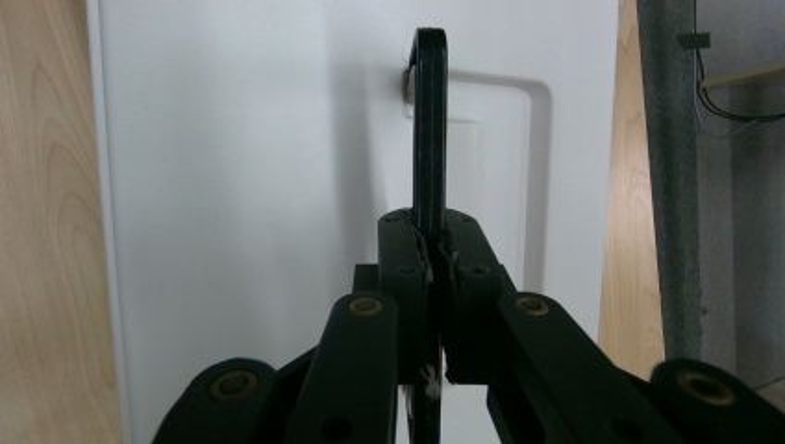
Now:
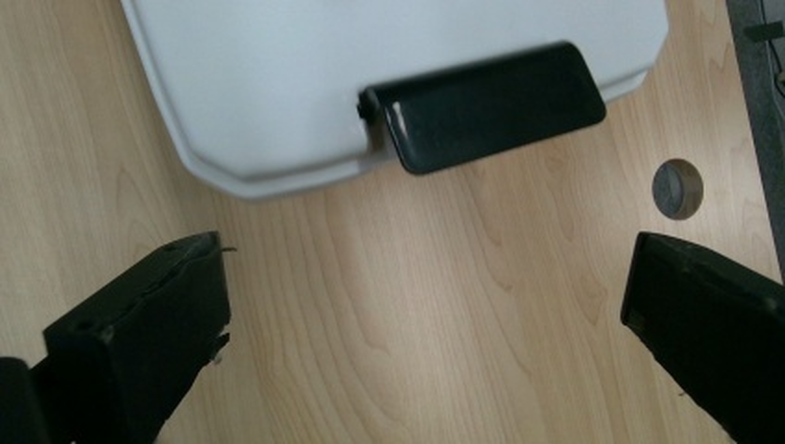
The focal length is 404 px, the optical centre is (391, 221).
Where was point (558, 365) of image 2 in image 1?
hidden
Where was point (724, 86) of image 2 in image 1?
[626, 64]
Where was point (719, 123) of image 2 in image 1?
[619, 96]
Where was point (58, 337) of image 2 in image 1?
on the gripper
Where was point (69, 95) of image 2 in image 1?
out of view
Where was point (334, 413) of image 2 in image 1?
hidden
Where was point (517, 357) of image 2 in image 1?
hidden
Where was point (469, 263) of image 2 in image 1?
hidden
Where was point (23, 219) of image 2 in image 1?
out of view
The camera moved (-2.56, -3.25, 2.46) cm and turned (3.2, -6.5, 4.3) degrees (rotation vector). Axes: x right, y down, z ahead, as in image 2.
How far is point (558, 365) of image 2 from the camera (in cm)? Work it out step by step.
Same point in image 1: hidden, so can't triangulate
Depth by eye ≈ 29.6 cm
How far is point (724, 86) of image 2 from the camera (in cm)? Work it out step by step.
Same point in image 1: (626, 64)
Lens distortion: small
Without the rotation = (626, 64) rotated by (-3.2, 6.5, -4.3) degrees = (673, 59)
Shift in x = 673 - 724 = -51 px
Pixels from centre = 673 - 391 = 282 px
Depth = (focal length * move right - pixels from centre * move ahead) / shift = (404 * (-2.56) - 282 * 2.46) / (-51) = (-1034.24 - 693.72) / (-51) = -1727.96 / (-51) = 33.9 cm
